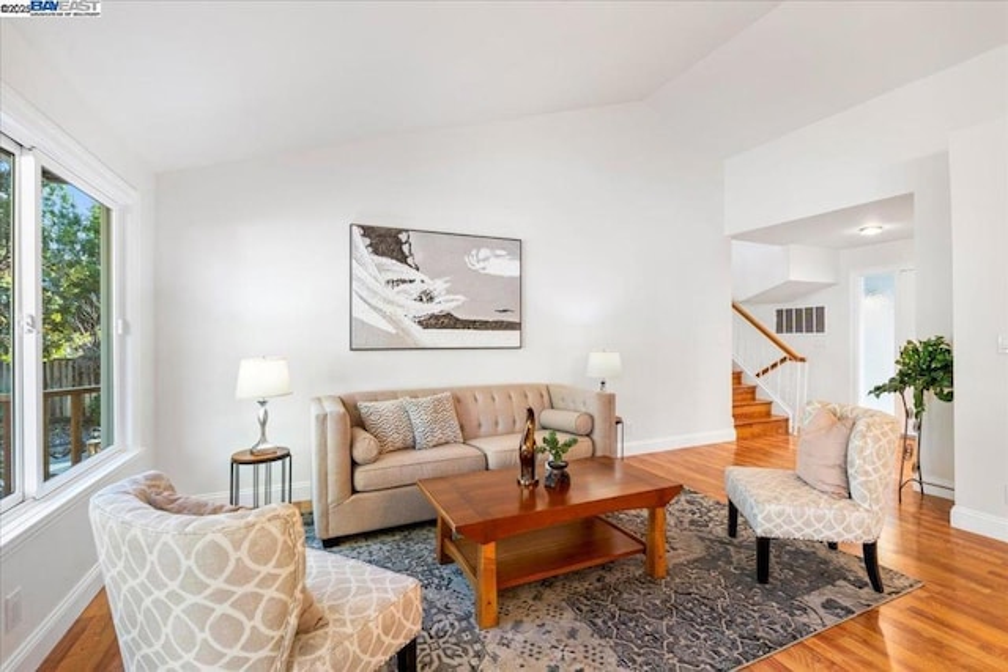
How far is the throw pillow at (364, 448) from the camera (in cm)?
293.8
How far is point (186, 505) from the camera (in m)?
1.310
